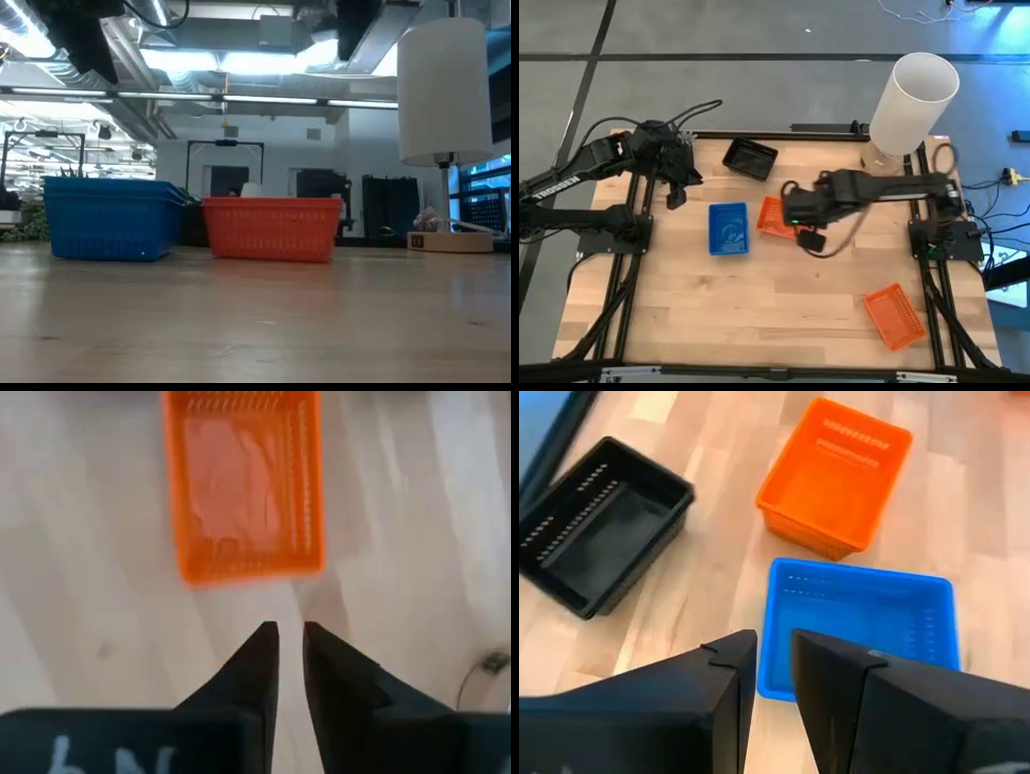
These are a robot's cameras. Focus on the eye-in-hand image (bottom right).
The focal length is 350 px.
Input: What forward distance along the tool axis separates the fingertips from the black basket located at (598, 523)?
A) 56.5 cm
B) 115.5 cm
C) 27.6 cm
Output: C
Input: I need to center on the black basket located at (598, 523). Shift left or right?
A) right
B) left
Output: B
